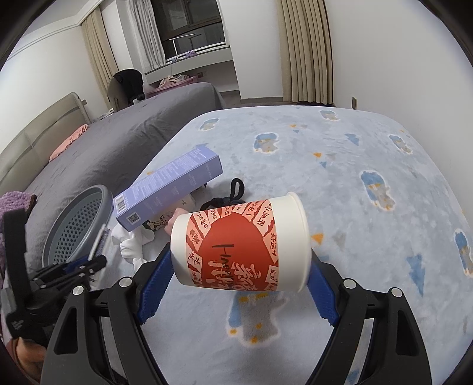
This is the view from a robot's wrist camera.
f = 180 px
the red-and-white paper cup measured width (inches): 2.1
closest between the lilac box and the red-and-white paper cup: red-and-white paper cup
